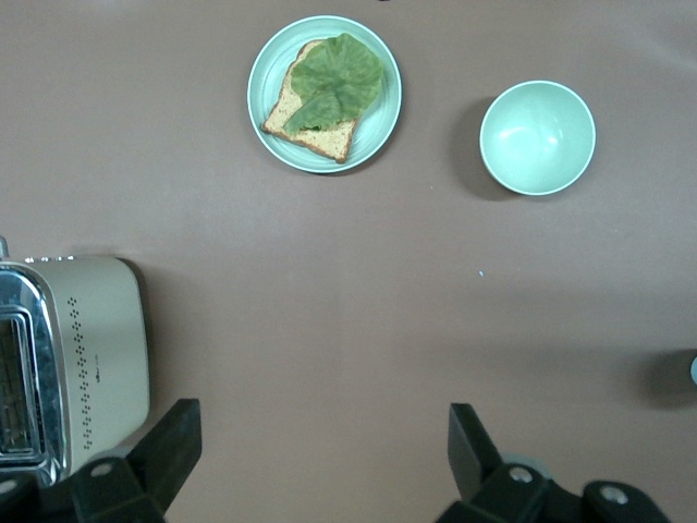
Of the pale green bowl at 538,128 and the plate at 378,120, the smaller one in real life is the pale green bowl.
Taking the plate at 378,120 as reference, the pale green bowl at 538,128 appears on the right side in the photo.
In the camera's frame, moving the plate at 378,120 to where the toaster at 73,345 is takes 33 cm left, 28 cm down and 11 cm back.
The way the pale green bowl at 538,128 must go, vertically in the frame, to land at the toaster is down.
